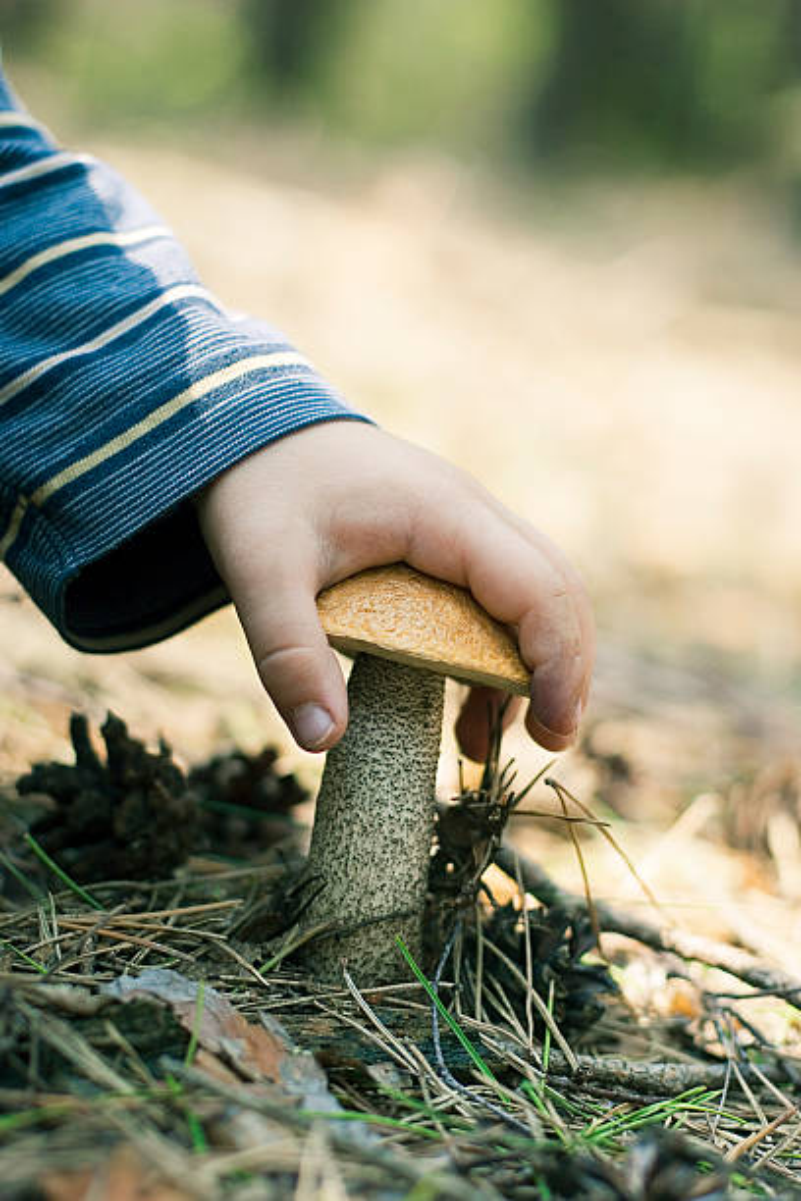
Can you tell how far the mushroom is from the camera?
about 389 mm
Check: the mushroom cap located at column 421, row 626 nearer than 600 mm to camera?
yes
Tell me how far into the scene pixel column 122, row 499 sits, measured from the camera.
about 386 mm
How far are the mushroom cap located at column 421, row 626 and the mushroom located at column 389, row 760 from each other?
about 45 mm
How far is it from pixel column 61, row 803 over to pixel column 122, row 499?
about 101 mm
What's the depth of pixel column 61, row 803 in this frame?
about 436 mm
